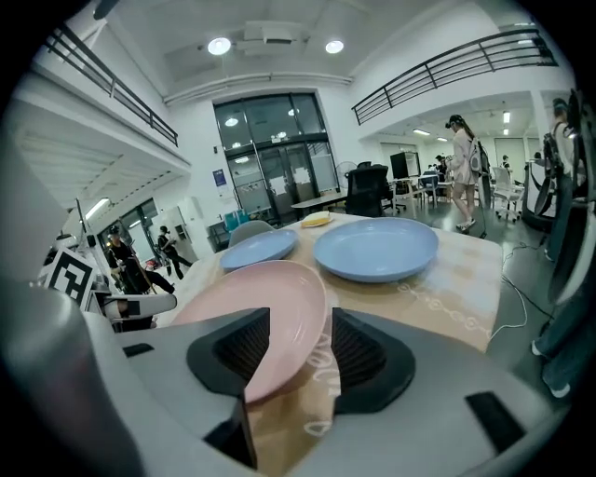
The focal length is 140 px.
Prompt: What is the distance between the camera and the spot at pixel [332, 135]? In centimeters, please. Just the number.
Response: 407.6

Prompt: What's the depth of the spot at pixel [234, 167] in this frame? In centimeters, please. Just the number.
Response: 367.1

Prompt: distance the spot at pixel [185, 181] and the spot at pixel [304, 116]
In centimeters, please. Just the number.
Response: 433.8

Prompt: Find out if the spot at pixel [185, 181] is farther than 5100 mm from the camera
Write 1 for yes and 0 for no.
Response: 0

